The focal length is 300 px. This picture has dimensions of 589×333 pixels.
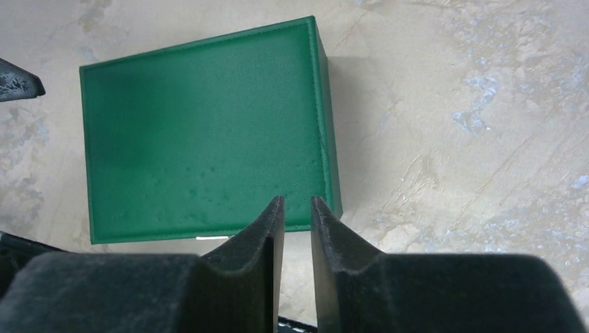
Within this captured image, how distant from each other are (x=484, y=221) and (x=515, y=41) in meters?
0.177

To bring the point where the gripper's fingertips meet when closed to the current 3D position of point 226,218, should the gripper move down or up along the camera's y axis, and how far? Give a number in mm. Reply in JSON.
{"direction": "down", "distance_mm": 24}

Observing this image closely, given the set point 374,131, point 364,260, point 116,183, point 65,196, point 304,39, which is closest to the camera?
point 364,260

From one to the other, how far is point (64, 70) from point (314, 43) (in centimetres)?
35.7

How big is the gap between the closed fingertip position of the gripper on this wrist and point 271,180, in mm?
96

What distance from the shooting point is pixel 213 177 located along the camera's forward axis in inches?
9.95

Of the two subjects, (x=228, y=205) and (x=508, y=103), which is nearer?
(x=228, y=205)

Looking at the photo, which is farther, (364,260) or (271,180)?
(271,180)

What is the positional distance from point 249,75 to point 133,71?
0.369 ft

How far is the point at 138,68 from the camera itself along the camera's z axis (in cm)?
27.0

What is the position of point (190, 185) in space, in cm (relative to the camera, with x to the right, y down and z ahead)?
(-9.3, 1.2, 25.7)

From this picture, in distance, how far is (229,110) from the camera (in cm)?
25.1

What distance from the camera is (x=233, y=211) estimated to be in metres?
0.249

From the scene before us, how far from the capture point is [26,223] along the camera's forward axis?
1.336 feet

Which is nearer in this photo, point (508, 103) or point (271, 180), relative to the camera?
point (271, 180)

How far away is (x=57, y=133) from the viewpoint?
0.395 meters

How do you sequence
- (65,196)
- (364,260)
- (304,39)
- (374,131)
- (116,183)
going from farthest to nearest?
(65,196), (374,131), (116,183), (304,39), (364,260)

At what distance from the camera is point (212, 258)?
0.073 meters

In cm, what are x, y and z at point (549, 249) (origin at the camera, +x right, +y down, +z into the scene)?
(23.6, 7.4, 28.2)

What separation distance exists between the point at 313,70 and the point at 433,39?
0.149 meters

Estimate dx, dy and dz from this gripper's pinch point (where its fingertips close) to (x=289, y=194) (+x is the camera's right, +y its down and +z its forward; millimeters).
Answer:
(-7, 3, 91)

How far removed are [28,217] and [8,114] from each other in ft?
0.478

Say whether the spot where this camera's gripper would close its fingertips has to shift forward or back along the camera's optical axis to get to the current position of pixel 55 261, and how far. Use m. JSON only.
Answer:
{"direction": "back", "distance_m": 0.116}

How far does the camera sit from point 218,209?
252mm

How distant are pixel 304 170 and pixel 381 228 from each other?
0.414ft

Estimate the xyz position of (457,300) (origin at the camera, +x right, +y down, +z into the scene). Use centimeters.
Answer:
(1.6, 1.3, 3.1)

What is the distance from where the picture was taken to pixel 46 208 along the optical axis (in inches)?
15.76
